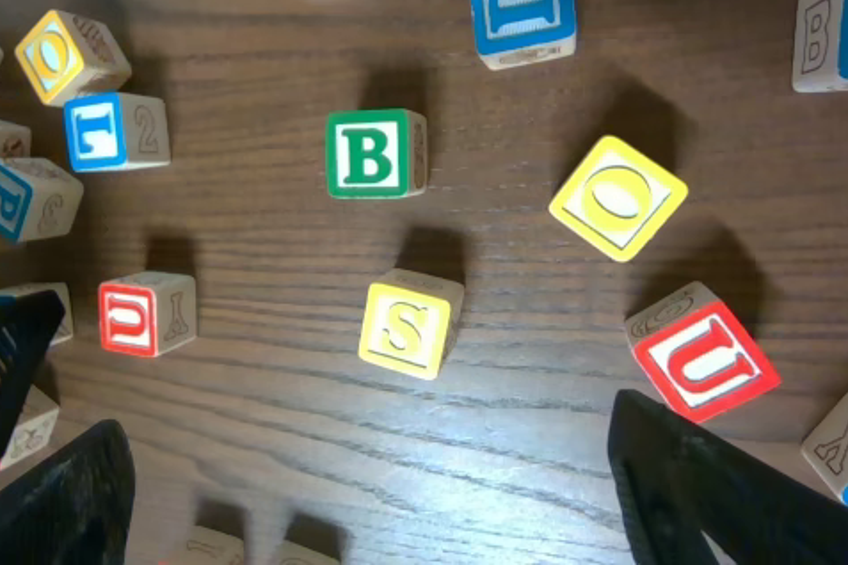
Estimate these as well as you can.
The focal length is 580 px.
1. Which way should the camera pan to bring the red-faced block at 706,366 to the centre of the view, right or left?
Right.
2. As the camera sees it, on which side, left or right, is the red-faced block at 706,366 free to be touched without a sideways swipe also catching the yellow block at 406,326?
Right.
